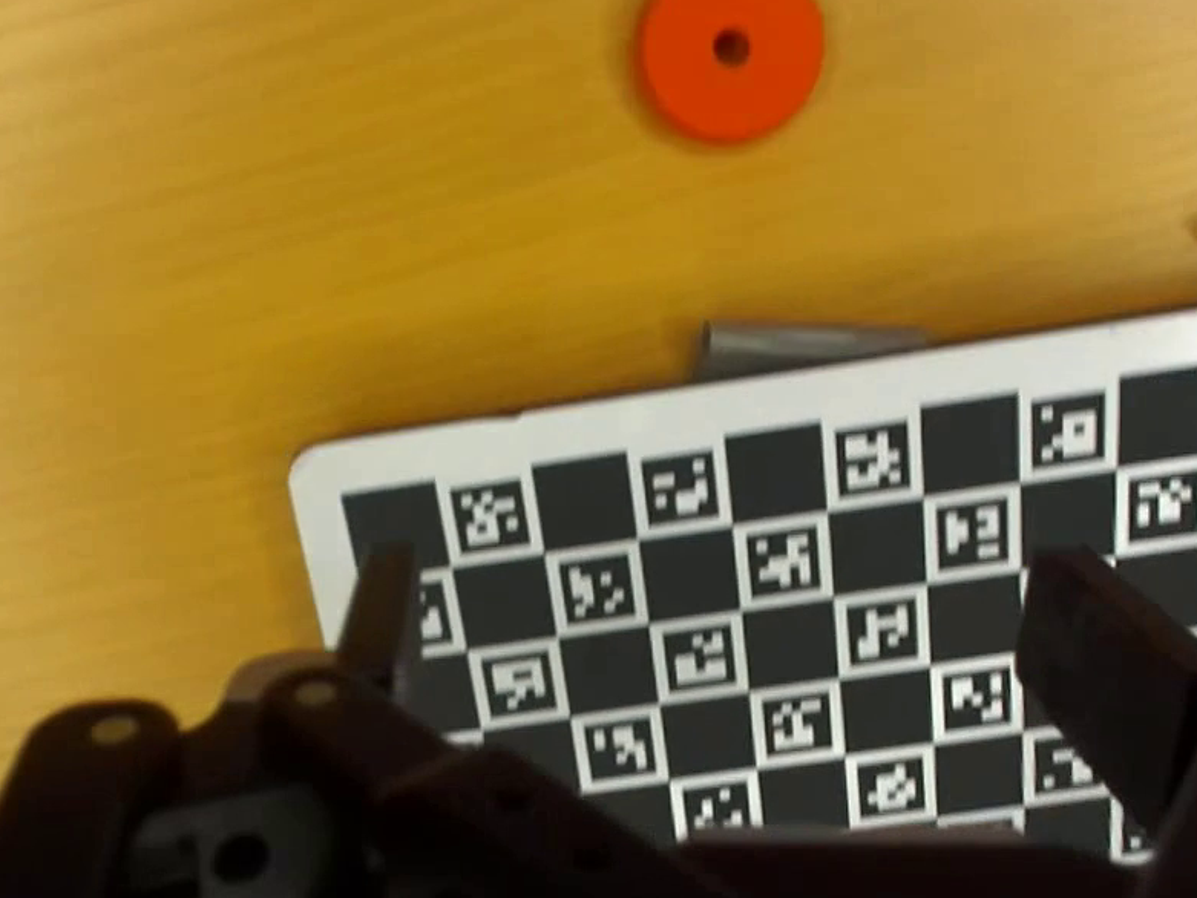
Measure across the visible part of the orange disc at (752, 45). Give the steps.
Physical size ≈ 3.6 cm
Edge pixels: (638, 45), (823, 45)
Apparent size = 823 − 638 = 185 px
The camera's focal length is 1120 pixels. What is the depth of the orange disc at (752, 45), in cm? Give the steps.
Depth = focal length × physical size ÷ apparent size = 1120 × 3.6 ÷ 185 = 21.8 cm
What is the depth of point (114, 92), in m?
0.232
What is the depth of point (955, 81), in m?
0.232
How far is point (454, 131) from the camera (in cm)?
23.4
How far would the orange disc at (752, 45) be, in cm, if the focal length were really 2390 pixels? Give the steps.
Depth = focal length × physical size ÷ apparent size = 2390 × 3.6 ÷ 185 = 46.5 cm
